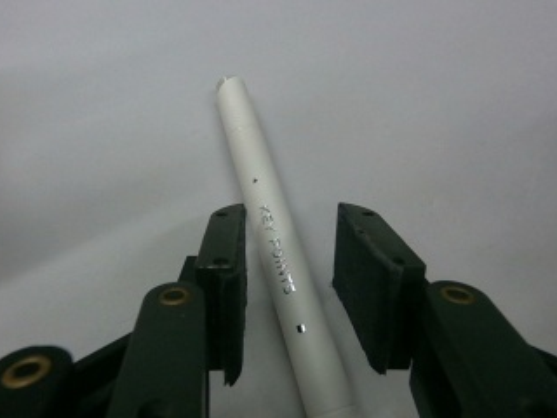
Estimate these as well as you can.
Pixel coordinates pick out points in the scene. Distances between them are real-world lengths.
1. Q: distance between the point at (86, 324) and the point at (418, 176)?
~12.1 centimeters.
2. please estimate depth for the point at (214, 141)
~14.3 centimeters.
3. In terms of distance to the camera, which is greater: the point at (456, 121) or the point at (543, 347)?
The point at (456, 121).
